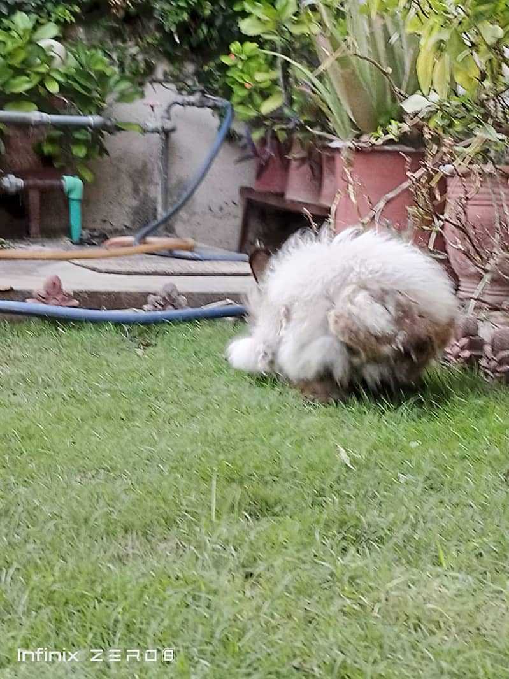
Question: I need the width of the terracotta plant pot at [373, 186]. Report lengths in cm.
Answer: 23.1

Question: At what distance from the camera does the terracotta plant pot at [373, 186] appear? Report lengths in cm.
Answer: 239.9

